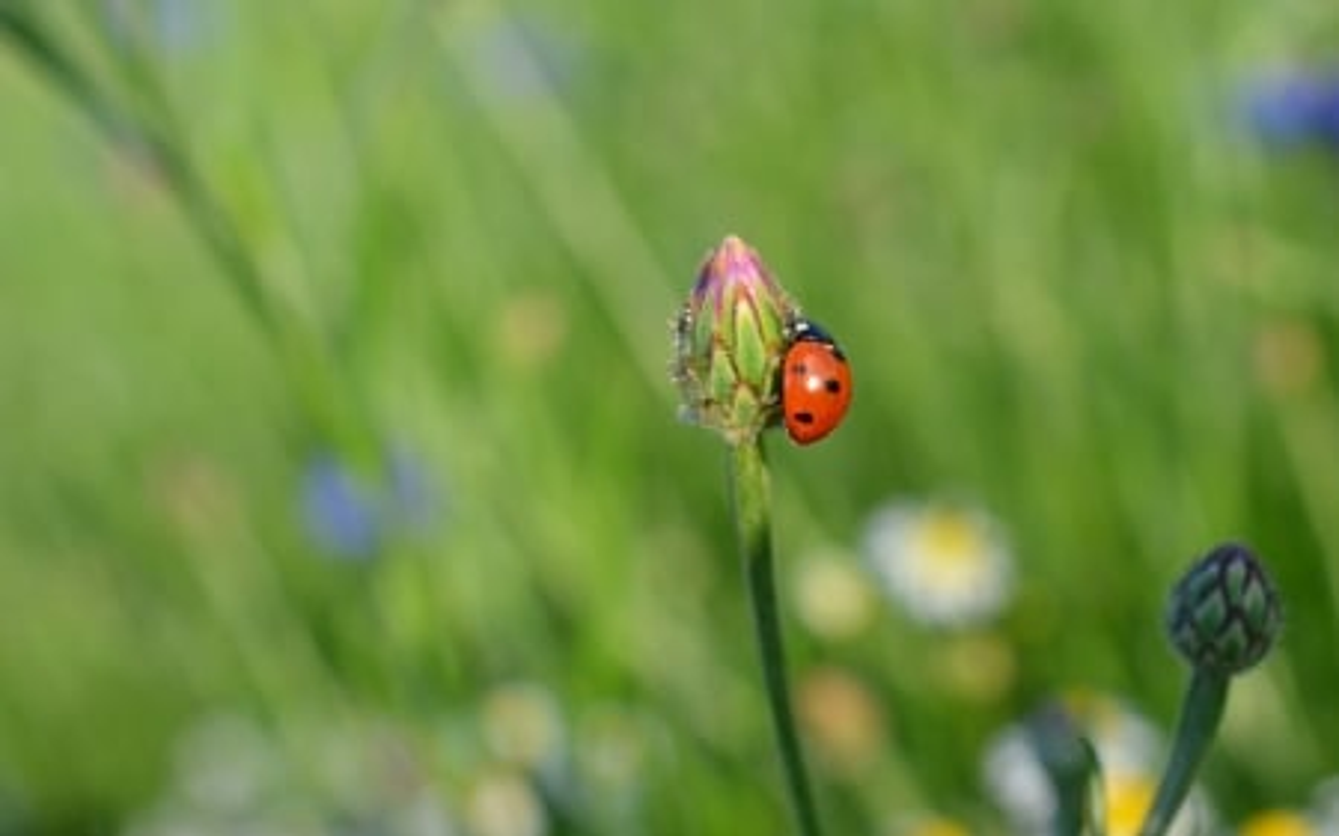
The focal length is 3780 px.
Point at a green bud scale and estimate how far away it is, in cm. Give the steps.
Position in the image: (733, 343)
Edges: (730, 441), (736, 239)
Span in the image = sqrt((736 - 730)**2 + (441 - 239)**2) = 202 px
Actual span ~ 1.4 cm
Depth = focal length * actual span / span in the image = 3780 * 1.4 / 202 = 26.2 cm
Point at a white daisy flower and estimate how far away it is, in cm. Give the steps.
Position in the image: (941, 563)
Edges: (870, 525), (1007, 596)
Span in the image = sqrt((1007 - 870)**2 + (596 - 525)**2) = 154 px
Actual span ~ 2.2 cm
Depth = focal length * actual span / span in the image = 3780 * 2.2 / 154 = 54.0 cm
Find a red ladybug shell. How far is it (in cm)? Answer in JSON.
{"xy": [813, 385], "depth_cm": 26.7}
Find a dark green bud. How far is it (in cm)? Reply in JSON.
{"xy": [1224, 611], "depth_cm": 27.6}
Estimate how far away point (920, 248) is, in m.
0.670
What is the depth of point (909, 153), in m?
0.694
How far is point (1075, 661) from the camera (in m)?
0.535
